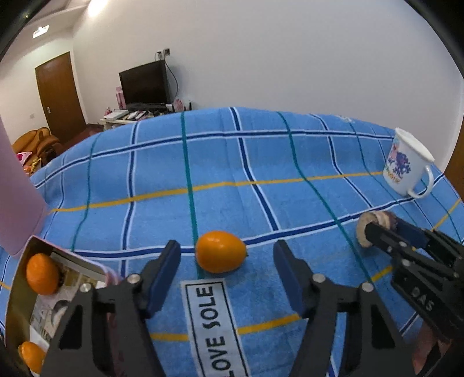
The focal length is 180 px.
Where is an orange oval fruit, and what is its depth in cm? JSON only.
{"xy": [220, 251], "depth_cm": 12.8}
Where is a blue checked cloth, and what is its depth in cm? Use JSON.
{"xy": [261, 180], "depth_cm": 22.2}
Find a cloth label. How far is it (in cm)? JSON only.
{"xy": [215, 328], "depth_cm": 10.7}
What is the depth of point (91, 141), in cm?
22.3
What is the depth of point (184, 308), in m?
0.12
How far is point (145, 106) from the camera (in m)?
1.50
